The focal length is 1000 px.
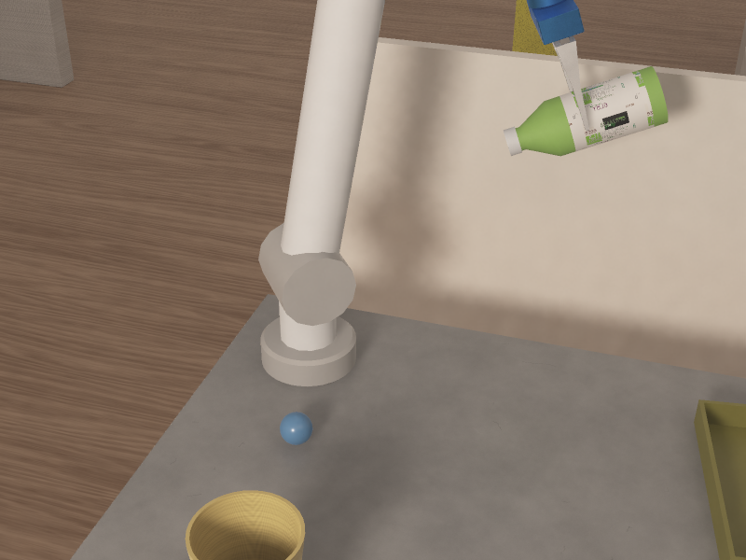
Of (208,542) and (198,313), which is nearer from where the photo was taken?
(208,542)

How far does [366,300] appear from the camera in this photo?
57.76 inches

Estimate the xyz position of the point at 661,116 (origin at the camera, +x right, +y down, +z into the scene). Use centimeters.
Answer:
(30.5, -17.3, 106.2)

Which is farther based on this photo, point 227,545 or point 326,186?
point 326,186

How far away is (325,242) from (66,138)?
2.580 m

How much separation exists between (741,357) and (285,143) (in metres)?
2.230

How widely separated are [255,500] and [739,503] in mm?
457

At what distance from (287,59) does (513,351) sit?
10.193ft

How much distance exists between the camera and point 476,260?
1.378 m

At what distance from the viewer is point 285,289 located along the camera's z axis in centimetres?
101.1

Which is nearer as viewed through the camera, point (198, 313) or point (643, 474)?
point (643, 474)

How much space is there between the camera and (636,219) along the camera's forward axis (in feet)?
4.191

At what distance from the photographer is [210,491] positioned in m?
0.945

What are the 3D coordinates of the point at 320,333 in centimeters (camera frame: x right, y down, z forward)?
(-5.6, 5.7, 107.2)

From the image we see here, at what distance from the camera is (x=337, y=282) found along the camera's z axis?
1.030 metres

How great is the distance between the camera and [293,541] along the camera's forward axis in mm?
779

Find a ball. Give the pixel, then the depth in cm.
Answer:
(296, 428), 98.2 cm

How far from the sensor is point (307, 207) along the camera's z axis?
0.997 m
